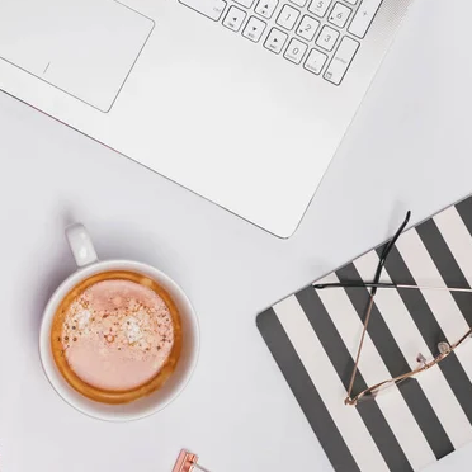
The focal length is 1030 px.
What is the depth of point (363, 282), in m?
0.704
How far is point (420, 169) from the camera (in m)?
0.708
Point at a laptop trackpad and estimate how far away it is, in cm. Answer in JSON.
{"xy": [65, 33], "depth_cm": 68.3}
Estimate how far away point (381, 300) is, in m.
0.705
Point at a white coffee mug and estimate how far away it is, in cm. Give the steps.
Pixel: (187, 325)
Edges: (72, 226), (151, 414)
Span in the image = √((151 − 72)² + (414 − 226)²) = 204 px
Actual span ≈ 13.2 cm
Depth = focal length × actual span ÷ span in the image = 1030 × 13.2 ÷ 204 = 66.6 cm
